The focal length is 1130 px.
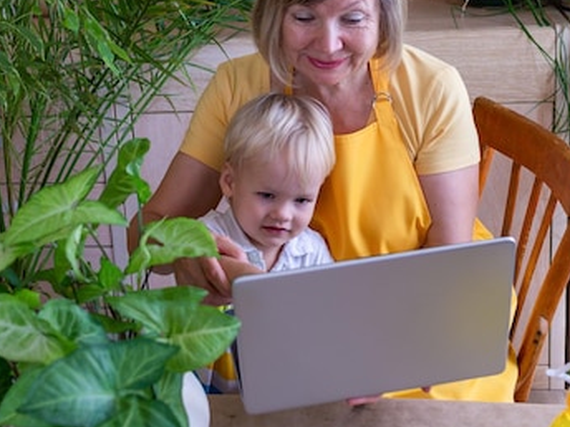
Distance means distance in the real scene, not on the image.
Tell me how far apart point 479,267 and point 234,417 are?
0.37 metres

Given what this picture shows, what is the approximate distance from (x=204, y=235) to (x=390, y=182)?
932mm

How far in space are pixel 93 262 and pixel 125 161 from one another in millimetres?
1845

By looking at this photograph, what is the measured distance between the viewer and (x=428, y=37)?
2.61 metres

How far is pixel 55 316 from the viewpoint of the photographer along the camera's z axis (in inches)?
36.4

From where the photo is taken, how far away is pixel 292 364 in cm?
122

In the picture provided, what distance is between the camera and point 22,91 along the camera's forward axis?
2.26 m

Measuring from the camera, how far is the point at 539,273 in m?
2.76

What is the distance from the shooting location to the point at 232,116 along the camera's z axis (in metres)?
1.93

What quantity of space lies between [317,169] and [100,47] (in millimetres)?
390

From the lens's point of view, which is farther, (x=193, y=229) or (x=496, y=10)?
(x=496, y=10)

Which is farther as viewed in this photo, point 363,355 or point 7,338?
point 363,355

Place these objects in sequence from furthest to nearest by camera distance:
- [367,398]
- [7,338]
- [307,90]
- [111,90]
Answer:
[111,90]
[307,90]
[367,398]
[7,338]

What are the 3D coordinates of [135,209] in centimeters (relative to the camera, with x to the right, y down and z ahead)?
(-36, -1, 269)

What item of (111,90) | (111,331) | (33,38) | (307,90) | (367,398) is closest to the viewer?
(111,331)

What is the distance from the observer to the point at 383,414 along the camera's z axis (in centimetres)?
137

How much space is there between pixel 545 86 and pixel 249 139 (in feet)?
3.62

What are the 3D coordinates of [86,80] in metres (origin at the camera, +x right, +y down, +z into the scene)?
(-0.42, -0.29, 2.40)

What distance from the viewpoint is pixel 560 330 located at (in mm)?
2769

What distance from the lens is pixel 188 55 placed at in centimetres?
252

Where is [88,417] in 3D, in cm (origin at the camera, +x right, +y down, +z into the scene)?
(-14, 15, 83)

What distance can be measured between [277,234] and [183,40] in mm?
820

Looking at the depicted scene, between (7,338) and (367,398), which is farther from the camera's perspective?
(367,398)
